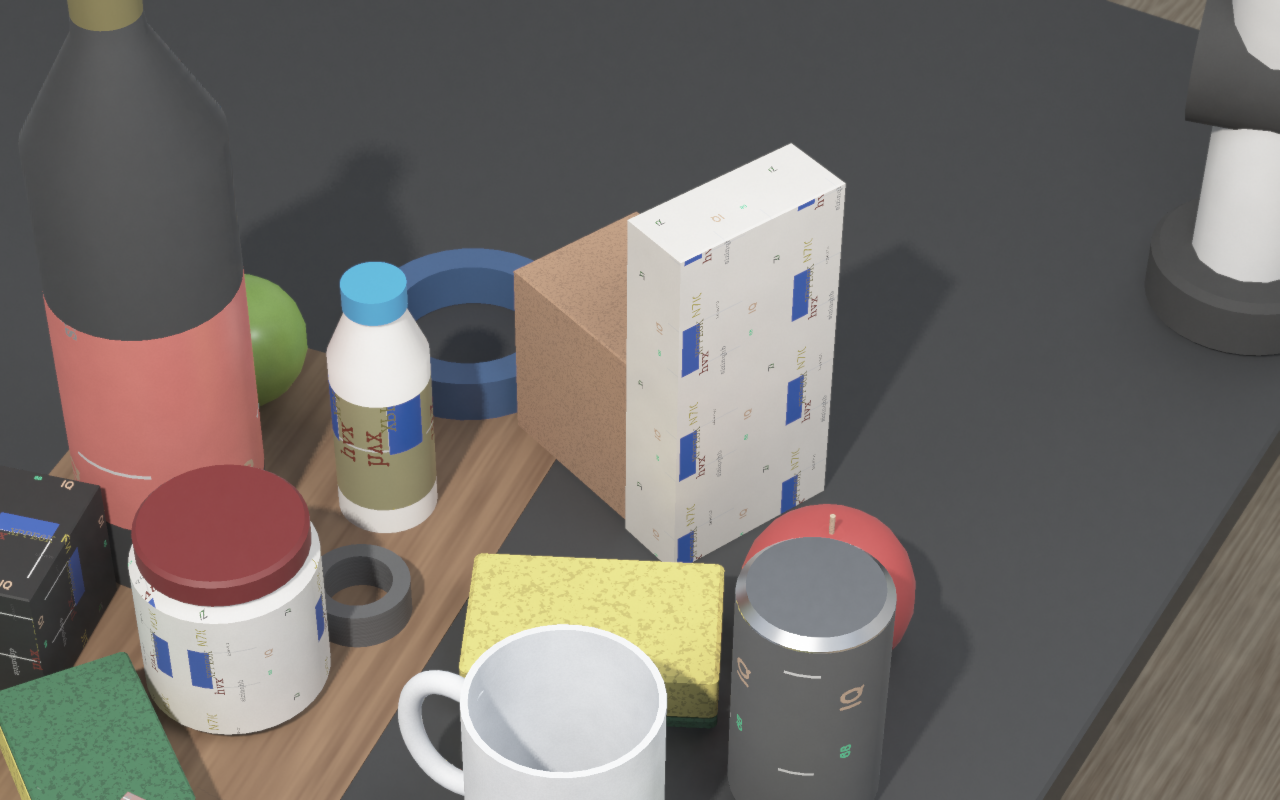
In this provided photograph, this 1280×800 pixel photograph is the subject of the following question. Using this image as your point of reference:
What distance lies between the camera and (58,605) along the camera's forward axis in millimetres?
1259

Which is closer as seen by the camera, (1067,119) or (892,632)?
(892,632)

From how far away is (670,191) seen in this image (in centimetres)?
156.0

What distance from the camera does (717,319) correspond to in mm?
1253

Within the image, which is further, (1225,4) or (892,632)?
(1225,4)

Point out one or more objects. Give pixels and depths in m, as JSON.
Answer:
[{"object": "can", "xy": [810, 672], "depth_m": 1.149}]

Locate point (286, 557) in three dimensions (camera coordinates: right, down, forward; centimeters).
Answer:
(-15.0, 6.7, 120.9)

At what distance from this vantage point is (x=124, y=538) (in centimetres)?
130.6

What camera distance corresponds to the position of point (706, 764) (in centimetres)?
125.2

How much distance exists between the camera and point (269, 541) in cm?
121.6

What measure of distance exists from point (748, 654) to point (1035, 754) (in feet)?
0.555

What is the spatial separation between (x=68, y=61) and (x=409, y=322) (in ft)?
0.696

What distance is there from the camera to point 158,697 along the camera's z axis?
125.9 centimetres

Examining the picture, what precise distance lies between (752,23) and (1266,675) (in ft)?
2.928

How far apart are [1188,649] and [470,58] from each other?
96.4 centimetres

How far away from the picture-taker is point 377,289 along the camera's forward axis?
1.282 metres

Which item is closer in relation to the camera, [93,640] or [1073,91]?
[93,640]

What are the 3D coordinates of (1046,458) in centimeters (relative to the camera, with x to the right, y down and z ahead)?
(20.0, 2.9, 140.2)
